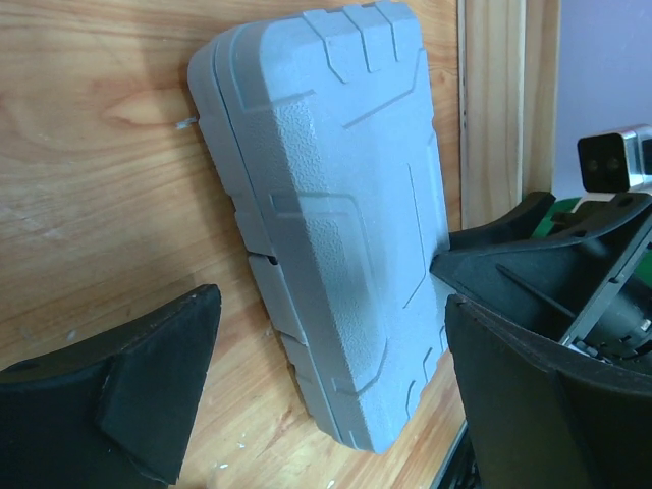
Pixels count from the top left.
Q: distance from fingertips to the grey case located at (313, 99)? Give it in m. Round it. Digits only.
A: 0.07
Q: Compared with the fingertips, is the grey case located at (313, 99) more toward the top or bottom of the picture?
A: top
